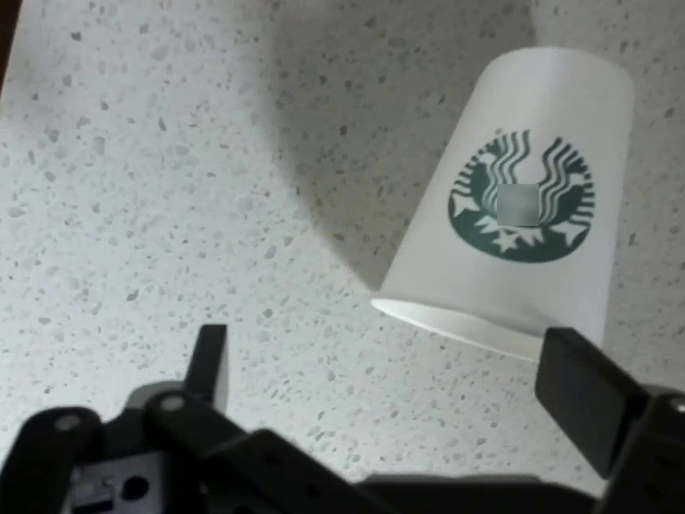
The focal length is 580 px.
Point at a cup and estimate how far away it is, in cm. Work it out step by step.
Position in the image: (518, 201)
Edges: (436, 169), (616, 225)
Size in the image = √((616 - 436)² + (225 - 169)²) = 189 px
Physical size ≈ 5.6 cm
Depth = focal length · physical size / size in the image = 580 · 5.6 / 189 = 17.2 cm
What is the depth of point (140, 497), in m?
0.115
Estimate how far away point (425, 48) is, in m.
0.222
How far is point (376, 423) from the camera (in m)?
0.241
